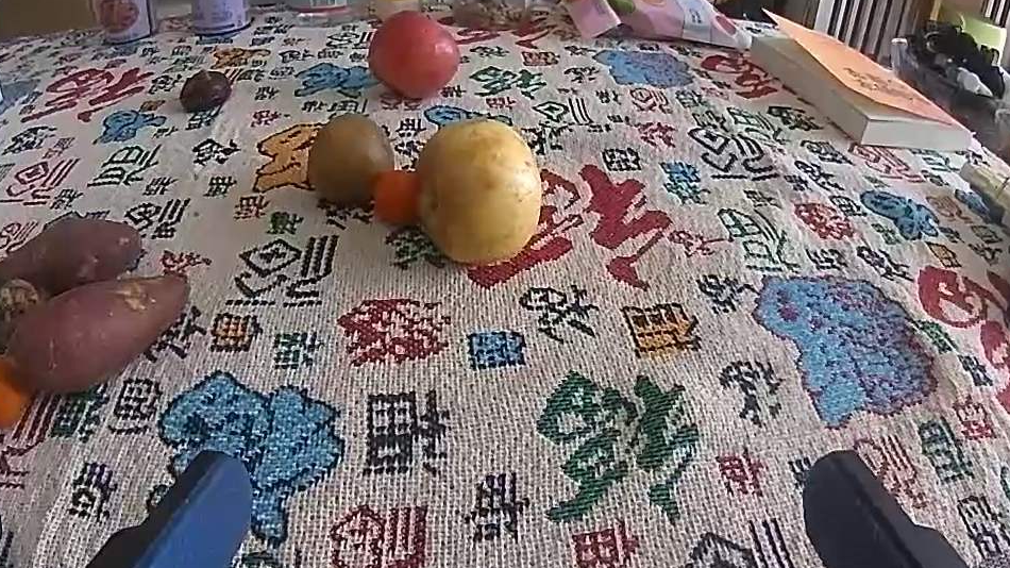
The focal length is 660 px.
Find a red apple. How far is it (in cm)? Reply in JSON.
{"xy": [414, 54], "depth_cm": 43.7}
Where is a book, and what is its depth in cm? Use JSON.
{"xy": [860, 89], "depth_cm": 48.7}
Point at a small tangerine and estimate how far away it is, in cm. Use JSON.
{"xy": [398, 196], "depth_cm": 32.9}
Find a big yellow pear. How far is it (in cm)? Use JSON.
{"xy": [480, 190], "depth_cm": 28.0}
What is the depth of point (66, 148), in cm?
39.4
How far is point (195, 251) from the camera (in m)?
0.308
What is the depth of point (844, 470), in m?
0.093
